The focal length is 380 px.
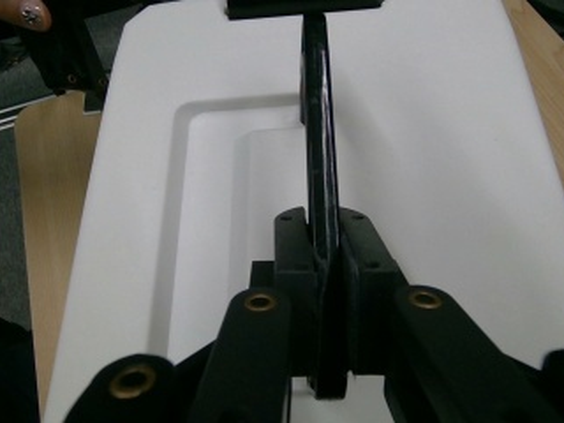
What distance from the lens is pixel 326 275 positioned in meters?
0.089

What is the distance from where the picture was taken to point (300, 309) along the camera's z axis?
7.8 cm

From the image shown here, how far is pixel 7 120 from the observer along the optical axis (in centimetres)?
124.8

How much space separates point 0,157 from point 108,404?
1441mm

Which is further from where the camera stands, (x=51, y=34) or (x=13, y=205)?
(x=13, y=205)

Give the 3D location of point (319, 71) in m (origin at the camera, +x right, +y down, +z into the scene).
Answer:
(0.010, -0.038, 0.104)

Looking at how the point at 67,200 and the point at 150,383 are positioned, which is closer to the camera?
the point at 150,383

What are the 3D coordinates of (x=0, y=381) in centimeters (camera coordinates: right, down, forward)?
(-27.3, 16.6, 37.1)

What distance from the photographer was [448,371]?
2.09 inches

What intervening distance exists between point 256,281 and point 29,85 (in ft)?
5.218

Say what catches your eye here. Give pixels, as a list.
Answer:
- lid (459,177)

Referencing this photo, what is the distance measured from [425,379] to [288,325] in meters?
0.023

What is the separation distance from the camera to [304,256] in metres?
0.084

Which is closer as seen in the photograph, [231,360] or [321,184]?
[231,360]

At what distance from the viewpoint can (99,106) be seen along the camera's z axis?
0.414 metres

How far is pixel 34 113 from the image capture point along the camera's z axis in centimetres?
42.1

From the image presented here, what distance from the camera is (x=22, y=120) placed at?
16.41 inches
